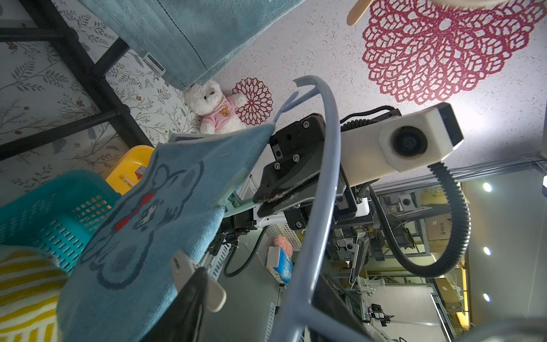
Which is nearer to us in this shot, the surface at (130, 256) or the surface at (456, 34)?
The surface at (130, 256)

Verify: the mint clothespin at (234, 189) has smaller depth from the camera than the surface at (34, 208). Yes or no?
Yes

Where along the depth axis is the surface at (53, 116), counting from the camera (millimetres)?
348 mm

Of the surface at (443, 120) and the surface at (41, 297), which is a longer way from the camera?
The surface at (41, 297)

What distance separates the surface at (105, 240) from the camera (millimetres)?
189 mm

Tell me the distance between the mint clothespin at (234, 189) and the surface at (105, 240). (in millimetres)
148 mm

